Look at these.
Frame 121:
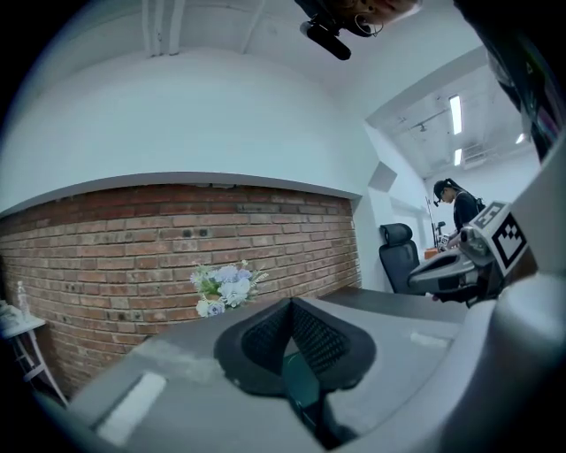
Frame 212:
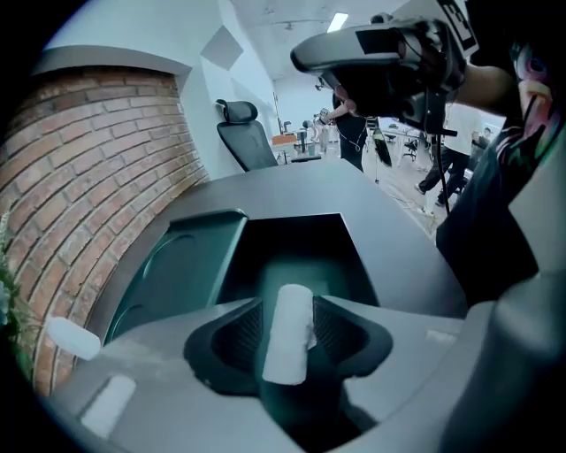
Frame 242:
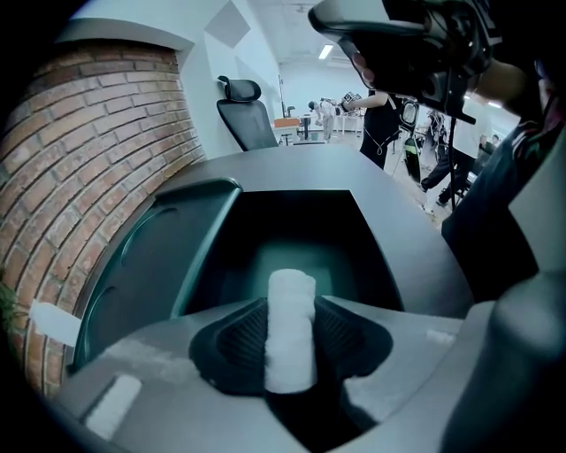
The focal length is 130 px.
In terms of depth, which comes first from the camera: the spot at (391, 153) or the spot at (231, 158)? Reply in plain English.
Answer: Going with the spot at (231, 158).
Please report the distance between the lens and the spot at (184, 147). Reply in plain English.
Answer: The spot at (184, 147) sits about 52.9cm away.
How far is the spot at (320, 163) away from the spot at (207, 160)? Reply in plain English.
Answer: My estimate is 53.3cm.
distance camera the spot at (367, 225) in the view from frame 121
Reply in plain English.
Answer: Close to 91.1cm.
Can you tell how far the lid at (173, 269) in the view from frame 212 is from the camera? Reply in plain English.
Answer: Around 11.4cm.
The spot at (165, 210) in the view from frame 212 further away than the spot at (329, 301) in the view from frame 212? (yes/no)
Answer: Yes.
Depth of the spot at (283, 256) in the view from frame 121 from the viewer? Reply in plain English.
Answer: 69.4cm.
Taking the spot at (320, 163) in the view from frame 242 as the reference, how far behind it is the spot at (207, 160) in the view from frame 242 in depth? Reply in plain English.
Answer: I'd say 20.9cm.
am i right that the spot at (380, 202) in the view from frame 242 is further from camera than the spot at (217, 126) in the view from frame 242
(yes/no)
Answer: No.
